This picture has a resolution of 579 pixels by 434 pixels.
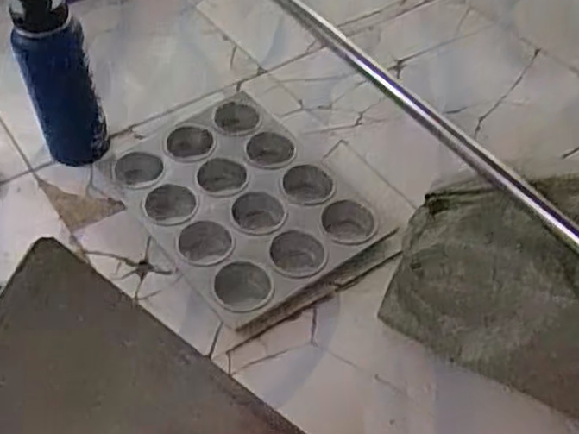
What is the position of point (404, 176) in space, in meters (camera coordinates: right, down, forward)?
(0.160, -0.057, 0.974)

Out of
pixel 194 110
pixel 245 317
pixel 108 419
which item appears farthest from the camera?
pixel 194 110

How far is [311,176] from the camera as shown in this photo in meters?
0.930

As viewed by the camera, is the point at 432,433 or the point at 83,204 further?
the point at 83,204

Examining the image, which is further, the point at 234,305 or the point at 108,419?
the point at 234,305

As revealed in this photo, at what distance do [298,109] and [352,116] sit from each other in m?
0.085

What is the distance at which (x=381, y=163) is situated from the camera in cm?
97.9

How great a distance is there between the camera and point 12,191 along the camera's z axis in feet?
3.075

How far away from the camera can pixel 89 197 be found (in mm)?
926

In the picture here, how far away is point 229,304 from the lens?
0.809 m

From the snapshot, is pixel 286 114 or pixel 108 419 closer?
pixel 108 419

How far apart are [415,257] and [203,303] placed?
25.2cm

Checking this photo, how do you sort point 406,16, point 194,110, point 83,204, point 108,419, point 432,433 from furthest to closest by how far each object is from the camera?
point 406,16 > point 194,110 > point 83,204 > point 432,433 > point 108,419

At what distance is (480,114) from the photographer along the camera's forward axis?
1.055 meters

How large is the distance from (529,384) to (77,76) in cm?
67.0

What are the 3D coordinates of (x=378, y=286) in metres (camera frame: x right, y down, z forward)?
(0.105, 0.083, 0.824)

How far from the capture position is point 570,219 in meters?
0.741

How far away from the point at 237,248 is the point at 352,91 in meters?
0.360

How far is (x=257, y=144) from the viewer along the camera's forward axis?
97.1cm

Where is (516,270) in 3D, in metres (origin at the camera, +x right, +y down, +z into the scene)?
(0.236, 0.056, 0.733)

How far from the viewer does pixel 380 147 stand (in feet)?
3.261

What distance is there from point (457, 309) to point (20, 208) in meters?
0.584

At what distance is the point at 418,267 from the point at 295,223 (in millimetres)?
171
